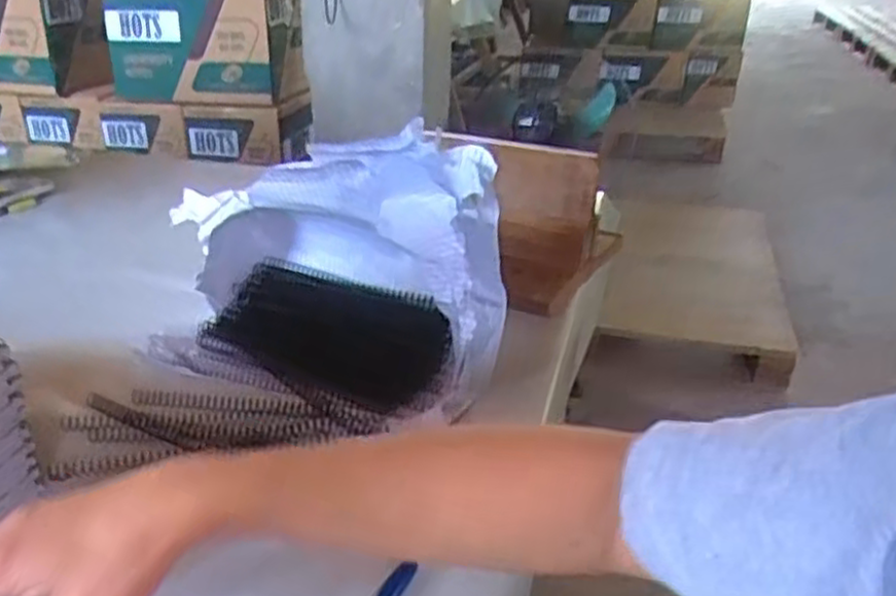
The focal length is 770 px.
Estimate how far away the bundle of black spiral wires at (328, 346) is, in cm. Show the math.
Edge pixels: (233, 292), (443, 370)
Real size ≈ 19.8 cm
Size in pixels = √((443 - 233)² + (370 - 292)²) = 224 px
Depth = focal length · real size / size in pixels = 770 · 19.8 / 224 = 68.1 cm
